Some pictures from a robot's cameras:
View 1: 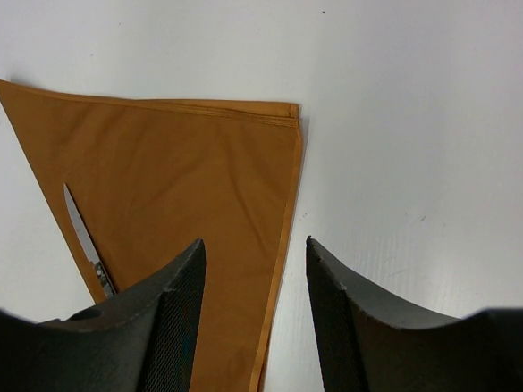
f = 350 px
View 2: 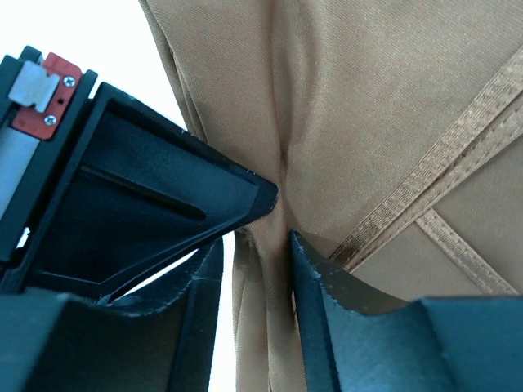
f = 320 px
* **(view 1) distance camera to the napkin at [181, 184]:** 0.390 m.
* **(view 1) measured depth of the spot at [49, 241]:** 0.468 m.
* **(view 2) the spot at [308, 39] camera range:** 0.110 m.
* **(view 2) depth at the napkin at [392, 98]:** 0.107 m.
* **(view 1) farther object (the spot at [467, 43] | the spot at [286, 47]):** The spot at [286, 47].
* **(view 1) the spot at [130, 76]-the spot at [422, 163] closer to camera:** The spot at [422, 163].
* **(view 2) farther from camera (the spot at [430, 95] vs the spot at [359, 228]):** The spot at [359, 228].
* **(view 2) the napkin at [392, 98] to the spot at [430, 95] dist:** 0.011 m.
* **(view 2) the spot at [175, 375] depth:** 0.067 m.
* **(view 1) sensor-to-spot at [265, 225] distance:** 0.351 m.
